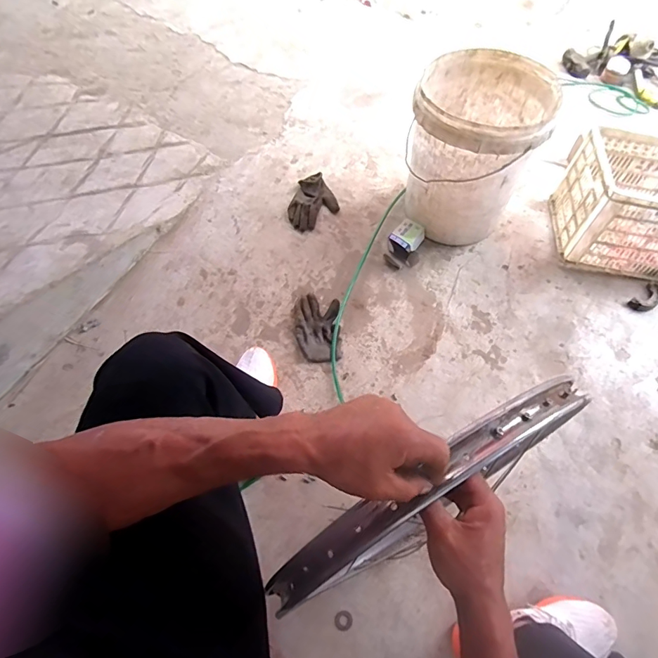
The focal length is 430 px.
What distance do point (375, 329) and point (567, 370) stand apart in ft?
1.488

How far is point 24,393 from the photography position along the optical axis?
100.4 cm

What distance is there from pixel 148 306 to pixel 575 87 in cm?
177.1

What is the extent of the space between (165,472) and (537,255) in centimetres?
108.3

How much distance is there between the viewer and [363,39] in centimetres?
182.7

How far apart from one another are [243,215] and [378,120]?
61.7 cm

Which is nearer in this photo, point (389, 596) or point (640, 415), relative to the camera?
point (389, 596)

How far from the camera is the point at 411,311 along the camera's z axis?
1065mm

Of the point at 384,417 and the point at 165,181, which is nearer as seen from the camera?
the point at 384,417

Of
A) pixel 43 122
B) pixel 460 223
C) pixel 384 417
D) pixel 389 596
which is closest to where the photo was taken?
pixel 384 417

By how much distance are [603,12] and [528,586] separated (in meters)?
2.404

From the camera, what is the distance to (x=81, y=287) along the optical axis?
104.5 centimetres

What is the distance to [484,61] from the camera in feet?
3.362

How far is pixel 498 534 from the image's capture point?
37.3 cm

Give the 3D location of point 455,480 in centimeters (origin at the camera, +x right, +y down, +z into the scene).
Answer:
(11.6, 13.9, 38.3)

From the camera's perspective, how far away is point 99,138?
1.383 meters

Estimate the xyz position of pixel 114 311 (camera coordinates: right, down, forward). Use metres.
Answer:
(-0.534, -0.042, 1.091)

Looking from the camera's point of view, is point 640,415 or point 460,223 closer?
point 640,415

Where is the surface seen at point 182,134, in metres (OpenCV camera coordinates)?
(-0.478, -0.637, 1.440)

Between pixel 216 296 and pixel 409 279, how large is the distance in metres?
0.500

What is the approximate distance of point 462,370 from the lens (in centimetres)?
98.3

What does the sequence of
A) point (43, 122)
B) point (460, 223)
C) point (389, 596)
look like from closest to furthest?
point (389, 596)
point (460, 223)
point (43, 122)

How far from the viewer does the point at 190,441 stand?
36.5 cm
